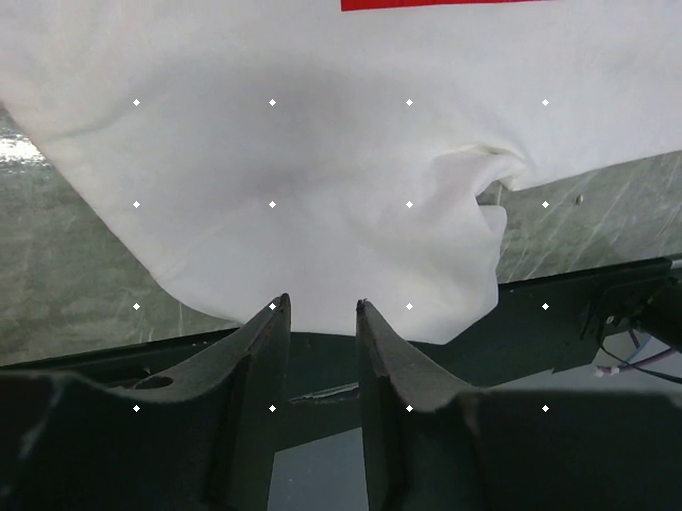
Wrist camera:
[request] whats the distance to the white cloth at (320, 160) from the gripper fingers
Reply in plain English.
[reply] 11.5cm from the fingertips.
